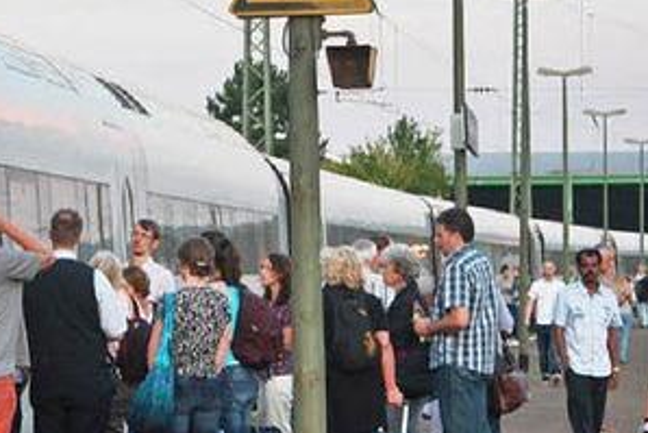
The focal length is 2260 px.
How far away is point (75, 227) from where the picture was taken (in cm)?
1157

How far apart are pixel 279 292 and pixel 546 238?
4362 centimetres

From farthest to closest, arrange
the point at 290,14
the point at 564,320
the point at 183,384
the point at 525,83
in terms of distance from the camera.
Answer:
the point at 525,83 > the point at 564,320 > the point at 183,384 > the point at 290,14

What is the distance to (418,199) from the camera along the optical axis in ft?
135

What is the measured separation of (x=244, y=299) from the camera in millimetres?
11899

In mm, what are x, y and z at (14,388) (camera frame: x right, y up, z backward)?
(-1511, -837, -10988)

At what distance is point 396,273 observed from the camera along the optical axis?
1301cm

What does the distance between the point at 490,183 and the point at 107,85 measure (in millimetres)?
54877

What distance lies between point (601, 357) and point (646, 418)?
5.10m

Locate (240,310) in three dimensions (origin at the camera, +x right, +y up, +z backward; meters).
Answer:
(-0.44, -0.49, -11.82)

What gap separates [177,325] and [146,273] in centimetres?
187

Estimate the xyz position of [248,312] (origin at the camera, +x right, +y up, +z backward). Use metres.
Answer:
(-0.39, -0.50, -11.83)

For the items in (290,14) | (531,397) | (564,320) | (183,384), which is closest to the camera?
(290,14)

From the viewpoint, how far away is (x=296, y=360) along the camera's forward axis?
29.1 feet

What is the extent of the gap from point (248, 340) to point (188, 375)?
0.44 metres

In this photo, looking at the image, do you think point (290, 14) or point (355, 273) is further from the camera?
point (355, 273)

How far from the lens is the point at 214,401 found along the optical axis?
1162 centimetres

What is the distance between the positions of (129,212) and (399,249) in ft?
16.8

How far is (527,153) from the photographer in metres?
36.5

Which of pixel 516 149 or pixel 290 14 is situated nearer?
pixel 290 14

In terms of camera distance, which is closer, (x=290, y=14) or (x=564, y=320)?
(x=290, y=14)

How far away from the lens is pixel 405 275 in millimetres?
13052

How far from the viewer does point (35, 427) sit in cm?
1151
